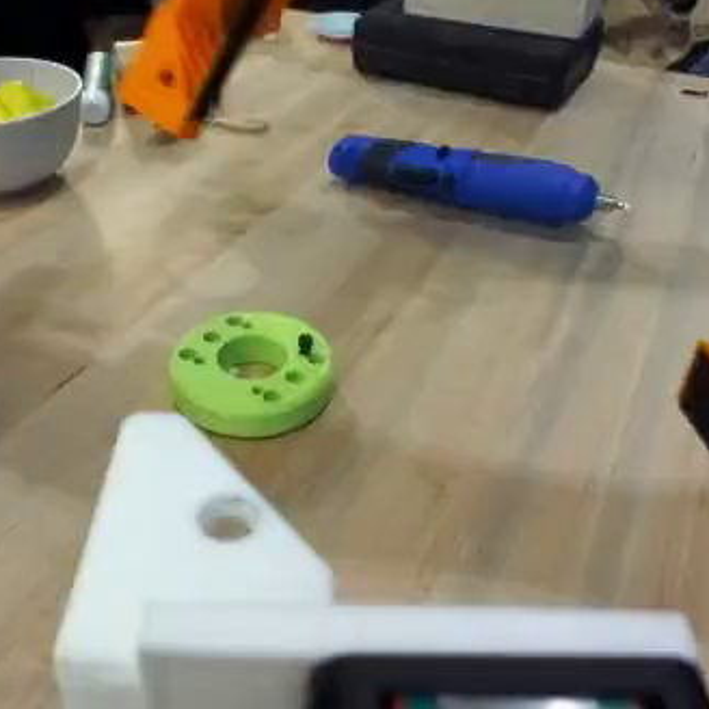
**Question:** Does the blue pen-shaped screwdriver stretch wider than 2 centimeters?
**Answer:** Yes

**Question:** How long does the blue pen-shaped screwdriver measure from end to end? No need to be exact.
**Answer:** About 23 centimeters

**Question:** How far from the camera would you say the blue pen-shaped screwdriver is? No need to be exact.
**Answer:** About 58 centimeters

